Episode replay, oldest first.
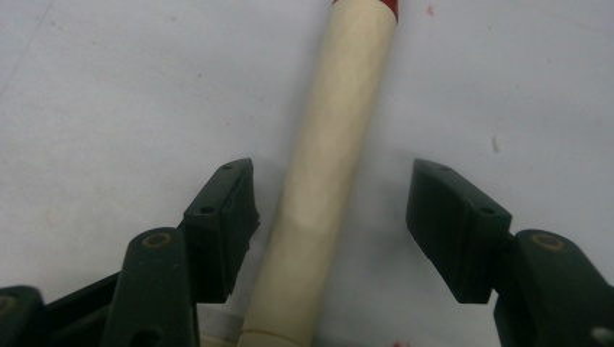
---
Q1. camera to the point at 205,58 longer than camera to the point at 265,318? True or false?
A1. True

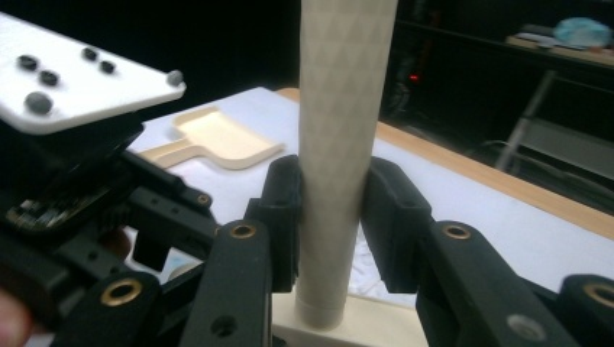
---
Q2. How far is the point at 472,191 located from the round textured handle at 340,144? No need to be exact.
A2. approx 16 inches

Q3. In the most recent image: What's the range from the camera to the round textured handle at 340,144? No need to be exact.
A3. I'd estimate 3 inches.

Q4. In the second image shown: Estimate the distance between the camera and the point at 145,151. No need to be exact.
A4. Depth: 16 inches.

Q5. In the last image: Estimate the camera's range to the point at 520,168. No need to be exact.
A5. It's roughly 65 inches from the lens.

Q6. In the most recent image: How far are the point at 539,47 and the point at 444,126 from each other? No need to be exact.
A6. About 35 inches apart.

